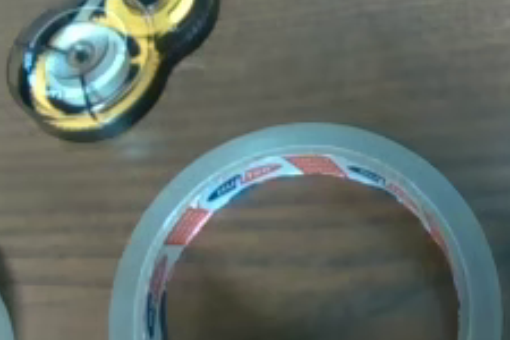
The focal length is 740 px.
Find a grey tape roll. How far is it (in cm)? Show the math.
Pixel: (345, 153)
Opposite edges: (109, 321), (499, 321)
Apparent span = 499 − 109 = 390 px
Physical span ≈ 9.3 cm
Depth = focal length × physical span / apparent span = 740 × 9.3 / 390 = 17.6 cm
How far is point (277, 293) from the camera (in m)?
0.189
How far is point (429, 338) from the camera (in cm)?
17.6
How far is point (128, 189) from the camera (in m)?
0.213
